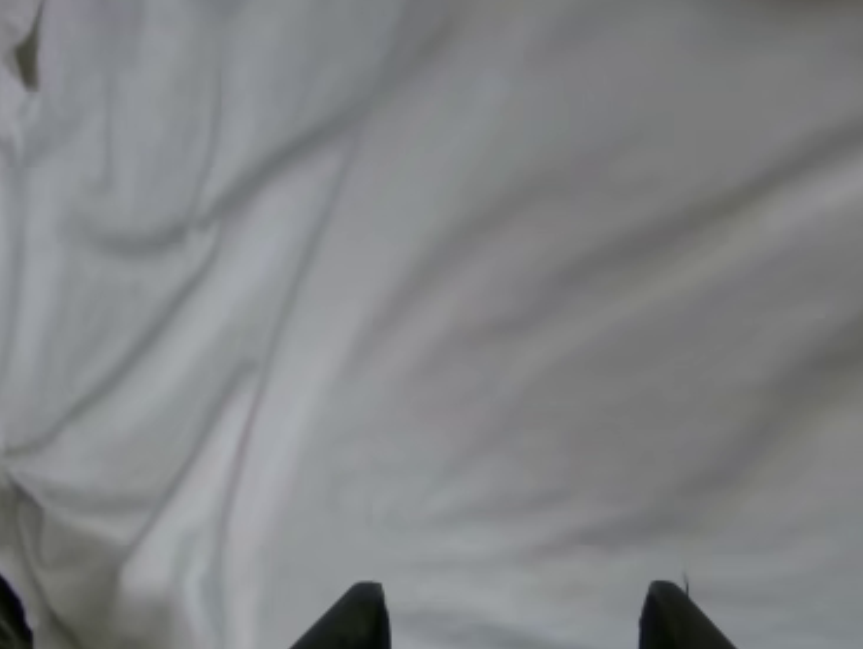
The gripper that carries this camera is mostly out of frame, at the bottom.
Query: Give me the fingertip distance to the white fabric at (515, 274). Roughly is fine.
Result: 14cm
